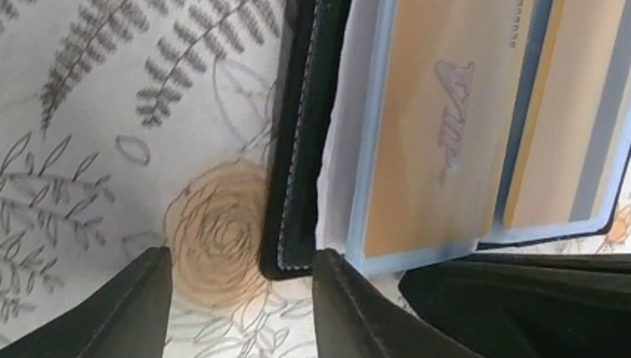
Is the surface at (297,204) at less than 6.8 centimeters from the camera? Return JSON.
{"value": false}
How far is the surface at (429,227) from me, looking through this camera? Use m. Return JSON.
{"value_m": 0.18}
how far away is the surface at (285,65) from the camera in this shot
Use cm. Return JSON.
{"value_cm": 15}
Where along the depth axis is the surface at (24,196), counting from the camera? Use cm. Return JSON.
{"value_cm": 13}
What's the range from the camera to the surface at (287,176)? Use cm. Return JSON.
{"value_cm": 16}
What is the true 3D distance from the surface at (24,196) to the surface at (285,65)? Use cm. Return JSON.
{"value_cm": 7}
